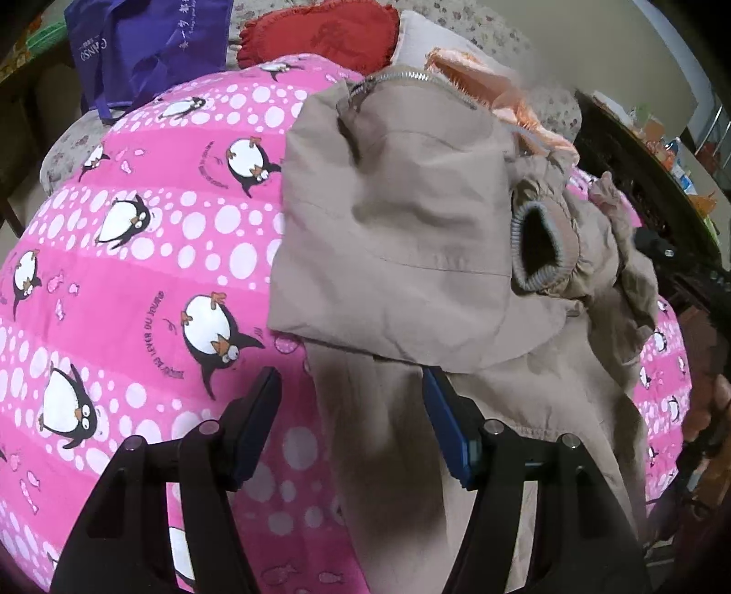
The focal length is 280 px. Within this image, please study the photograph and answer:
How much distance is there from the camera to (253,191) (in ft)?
0.622

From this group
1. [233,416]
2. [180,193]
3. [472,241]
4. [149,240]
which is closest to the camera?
[233,416]

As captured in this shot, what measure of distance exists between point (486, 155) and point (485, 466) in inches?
5.83

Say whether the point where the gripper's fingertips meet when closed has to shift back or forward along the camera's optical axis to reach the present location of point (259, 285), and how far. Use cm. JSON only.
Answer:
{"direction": "forward", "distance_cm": 3.3}

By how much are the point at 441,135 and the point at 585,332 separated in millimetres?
184

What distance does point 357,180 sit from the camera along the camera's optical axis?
0.504 feet

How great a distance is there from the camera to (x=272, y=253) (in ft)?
0.571

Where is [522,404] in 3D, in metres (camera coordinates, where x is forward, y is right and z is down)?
(0.135, 0.101, 0.062)

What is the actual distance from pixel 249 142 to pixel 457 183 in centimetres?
17.0

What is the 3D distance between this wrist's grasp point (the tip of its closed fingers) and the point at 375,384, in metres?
0.013

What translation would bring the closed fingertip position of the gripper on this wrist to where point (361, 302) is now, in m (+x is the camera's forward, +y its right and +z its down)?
(0.000, 0.005, -0.033)

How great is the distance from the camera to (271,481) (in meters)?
0.117

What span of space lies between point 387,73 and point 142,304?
20.7 centimetres

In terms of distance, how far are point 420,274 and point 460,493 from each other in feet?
0.376

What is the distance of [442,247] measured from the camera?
13.2 cm

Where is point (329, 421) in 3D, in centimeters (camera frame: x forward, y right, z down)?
(12.5, -1.1, 5.8)

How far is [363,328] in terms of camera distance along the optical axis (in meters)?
0.131

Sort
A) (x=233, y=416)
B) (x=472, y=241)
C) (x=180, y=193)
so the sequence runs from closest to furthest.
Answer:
(x=233, y=416) → (x=472, y=241) → (x=180, y=193)

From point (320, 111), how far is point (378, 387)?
186 mm

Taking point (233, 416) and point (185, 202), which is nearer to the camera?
point (233, 416)

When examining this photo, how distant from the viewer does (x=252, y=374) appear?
0.142 meters

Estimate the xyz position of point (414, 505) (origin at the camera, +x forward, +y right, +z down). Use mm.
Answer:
(101, 29, 94)

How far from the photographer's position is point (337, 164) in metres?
0.158

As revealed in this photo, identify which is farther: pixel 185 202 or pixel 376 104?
pixel 185 202

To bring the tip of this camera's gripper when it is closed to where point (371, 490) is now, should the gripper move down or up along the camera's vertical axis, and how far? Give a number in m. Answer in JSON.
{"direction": "down", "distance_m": 0.051}

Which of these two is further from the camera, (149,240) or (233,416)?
(149,240)

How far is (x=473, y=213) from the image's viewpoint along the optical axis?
0.410 ft
